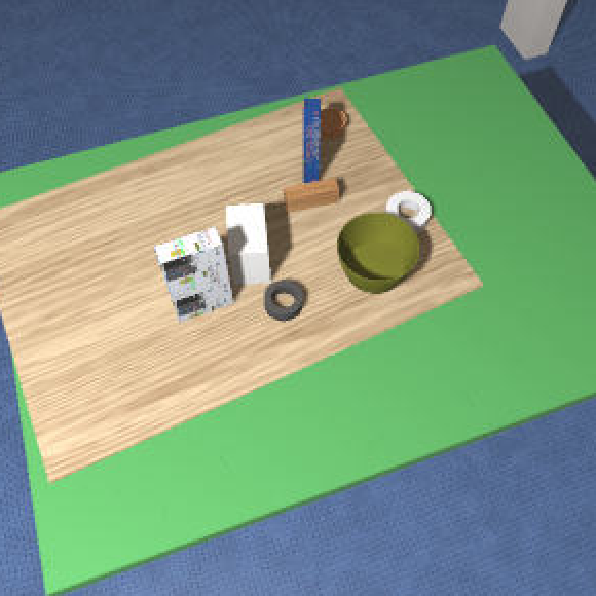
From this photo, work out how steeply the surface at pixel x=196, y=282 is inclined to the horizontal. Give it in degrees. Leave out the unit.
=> 90
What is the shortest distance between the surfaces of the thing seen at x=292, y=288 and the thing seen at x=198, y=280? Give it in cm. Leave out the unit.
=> 4.0
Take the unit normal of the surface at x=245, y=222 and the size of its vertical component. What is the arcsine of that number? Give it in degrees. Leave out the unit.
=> 90
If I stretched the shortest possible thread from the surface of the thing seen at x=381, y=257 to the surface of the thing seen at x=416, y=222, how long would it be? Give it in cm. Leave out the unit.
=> 2.3
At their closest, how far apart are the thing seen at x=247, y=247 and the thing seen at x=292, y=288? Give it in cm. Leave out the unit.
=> 1.2
